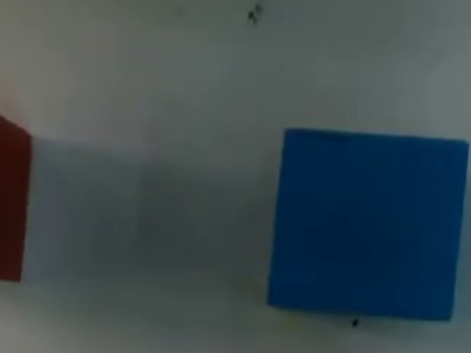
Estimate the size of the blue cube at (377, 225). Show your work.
Physical size ≈ 5.0 cm
Opposite edges: (276, 216), (461, 233)
Apparent size = √((461 − 276)² + (233 − 216)²) = 186 px
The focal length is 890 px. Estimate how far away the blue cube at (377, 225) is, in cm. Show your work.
Distance = focal length × physical size ÷ apparent size = 890 × 5.0 ÷ 186 = 23.9 cm
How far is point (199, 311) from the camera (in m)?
0.295
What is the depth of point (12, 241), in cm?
28.7
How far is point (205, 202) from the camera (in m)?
0.296
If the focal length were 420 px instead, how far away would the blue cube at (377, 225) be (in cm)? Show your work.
Distance = focal length × physical size ÷ apparent size = 420 × 5.0 ÷ 186 = 11.3 cm
